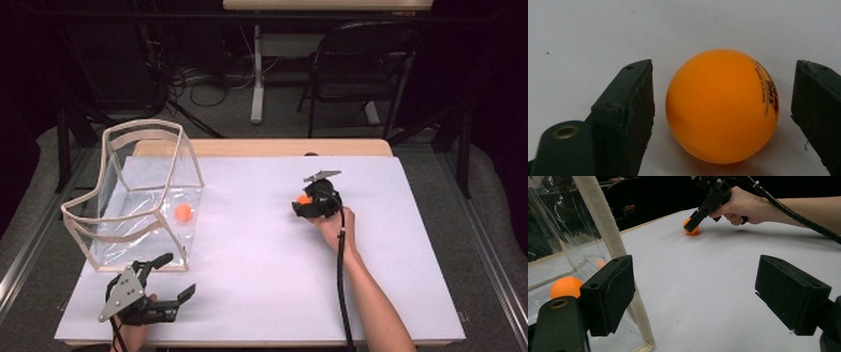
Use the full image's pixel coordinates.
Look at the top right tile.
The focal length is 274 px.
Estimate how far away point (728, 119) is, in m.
0.08
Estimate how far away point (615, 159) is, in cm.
6.5
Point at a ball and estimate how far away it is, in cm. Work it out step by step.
Position in the image: (722, 105)
Edges: (722, 49), (722, 164)
Size in the image = 164 − 49 = 115 px
True size ≈ 3.8 cm
Distance = focal length × true size / size in the image = 274 × 3.8 / 115 = 9.1 cm
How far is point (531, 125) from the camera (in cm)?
11.8
